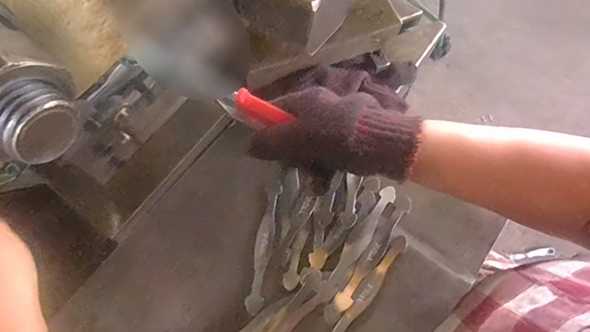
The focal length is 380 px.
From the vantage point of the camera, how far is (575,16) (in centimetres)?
164.2

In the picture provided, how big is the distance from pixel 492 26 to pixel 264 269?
4.715ft

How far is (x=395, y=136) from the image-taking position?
29.8 centimetres

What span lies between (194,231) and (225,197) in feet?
0.175

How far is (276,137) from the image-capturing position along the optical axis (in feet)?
1.065

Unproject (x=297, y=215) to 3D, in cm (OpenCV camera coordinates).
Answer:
(0.3, 5.7, 43.2)

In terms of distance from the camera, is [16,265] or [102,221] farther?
[102,221]

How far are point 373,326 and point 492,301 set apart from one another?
0.133 metres

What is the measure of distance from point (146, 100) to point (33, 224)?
0.173m

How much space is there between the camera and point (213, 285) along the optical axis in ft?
1.408

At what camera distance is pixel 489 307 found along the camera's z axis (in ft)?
0.918

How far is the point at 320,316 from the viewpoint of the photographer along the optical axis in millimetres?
386

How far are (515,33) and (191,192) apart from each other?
1452mm

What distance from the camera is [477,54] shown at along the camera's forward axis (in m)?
1.418

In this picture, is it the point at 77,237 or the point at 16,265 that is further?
the point at 77,237

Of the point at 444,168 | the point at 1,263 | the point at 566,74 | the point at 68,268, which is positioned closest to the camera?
the point at 1,263

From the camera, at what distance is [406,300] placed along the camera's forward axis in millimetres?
390

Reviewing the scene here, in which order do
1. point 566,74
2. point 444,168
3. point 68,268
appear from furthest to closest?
point 566,74
point 68,268
point 444,168

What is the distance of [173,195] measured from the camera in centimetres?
45.2

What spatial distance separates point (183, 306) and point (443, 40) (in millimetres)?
1412

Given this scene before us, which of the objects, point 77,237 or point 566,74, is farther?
point 566,74

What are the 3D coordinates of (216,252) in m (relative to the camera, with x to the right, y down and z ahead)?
(-0.091, 0.100, 0.444)

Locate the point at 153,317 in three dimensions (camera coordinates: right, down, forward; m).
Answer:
(-0.150, 0.161, 0.405)
